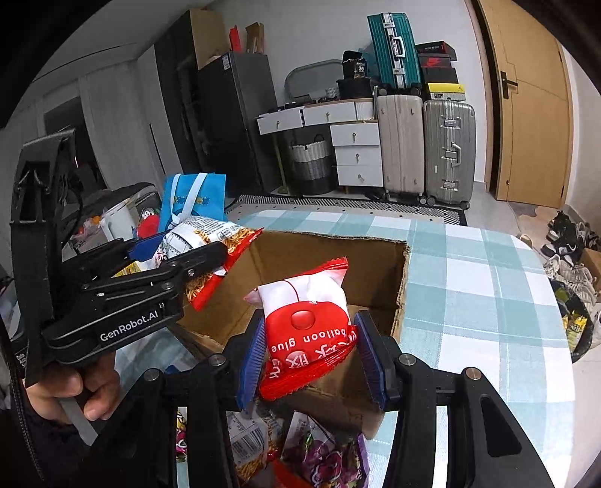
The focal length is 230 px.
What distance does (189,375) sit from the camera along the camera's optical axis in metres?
0.07

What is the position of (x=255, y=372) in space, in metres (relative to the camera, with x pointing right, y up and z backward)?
(-0.022, -0.044, -0.081)

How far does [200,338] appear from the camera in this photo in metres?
0.16

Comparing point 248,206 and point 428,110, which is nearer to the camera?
point 428,110

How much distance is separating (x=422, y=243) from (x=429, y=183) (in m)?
1.40

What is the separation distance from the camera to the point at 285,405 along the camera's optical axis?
0.16 m

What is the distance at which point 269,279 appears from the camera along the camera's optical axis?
337 mm

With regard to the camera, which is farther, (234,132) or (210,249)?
(234,132)

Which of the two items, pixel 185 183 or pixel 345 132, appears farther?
pixel 345 132

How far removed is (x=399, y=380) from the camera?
0.223 ft

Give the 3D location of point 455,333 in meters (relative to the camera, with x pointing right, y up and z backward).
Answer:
(0.182, -0.093, -0.239)

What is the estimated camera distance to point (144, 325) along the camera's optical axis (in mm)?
108

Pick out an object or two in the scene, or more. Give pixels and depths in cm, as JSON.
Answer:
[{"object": "red pouch", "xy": [306, 330], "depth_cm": 10.5}, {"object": "blue-and-white checked cloth", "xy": [470, 270], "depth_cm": 31.8}]

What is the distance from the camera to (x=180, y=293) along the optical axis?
13.6 cm

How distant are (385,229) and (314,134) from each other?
5.784 ft

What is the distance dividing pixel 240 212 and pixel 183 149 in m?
1.48

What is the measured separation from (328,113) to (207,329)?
5.828 ft

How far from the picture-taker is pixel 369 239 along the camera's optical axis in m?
0.23
